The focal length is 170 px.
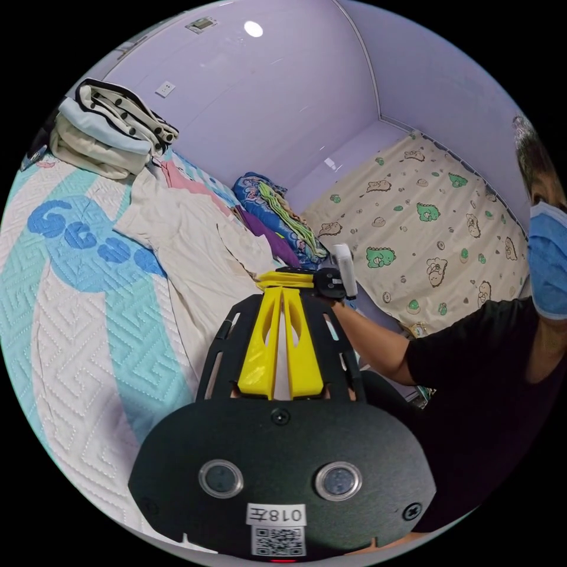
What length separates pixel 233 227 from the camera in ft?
2.039

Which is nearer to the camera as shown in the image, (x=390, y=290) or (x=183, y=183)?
(x=183, y=183)

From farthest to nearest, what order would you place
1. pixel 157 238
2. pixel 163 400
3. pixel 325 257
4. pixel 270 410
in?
pixel 325 257 > pixel 157 238 > pixel 163 400 > pixel 270 410

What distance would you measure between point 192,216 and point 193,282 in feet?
0.870

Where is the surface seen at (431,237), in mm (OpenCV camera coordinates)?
(1410, -493, 1194)

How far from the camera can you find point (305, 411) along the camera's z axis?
0.049 meters

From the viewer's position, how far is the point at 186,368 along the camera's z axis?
0.162 m

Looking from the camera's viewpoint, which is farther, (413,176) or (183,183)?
(413,176)

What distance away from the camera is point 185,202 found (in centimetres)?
42.6

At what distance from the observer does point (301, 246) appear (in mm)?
1263

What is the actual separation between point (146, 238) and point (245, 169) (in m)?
1.746

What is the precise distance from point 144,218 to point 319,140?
88.75 inches

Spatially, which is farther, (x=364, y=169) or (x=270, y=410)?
(x=364, y=169)

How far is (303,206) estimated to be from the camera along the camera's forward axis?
6.154 feet

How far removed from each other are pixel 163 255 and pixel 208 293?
0.360 ft

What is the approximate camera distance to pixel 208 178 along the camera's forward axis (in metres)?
1.172

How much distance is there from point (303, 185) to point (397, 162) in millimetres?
1223

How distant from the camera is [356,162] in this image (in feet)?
5.302

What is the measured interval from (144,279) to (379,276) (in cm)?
163.6

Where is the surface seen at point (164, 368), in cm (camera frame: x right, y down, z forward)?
(-13.1, 8.7, 13.9)

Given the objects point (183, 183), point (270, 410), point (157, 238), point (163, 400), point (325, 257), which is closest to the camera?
point (270, 410)

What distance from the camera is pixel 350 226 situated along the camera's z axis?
1568 millimetres

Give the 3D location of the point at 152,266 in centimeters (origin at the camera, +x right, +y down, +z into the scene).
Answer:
(-21.6, -3.5, 21.8)
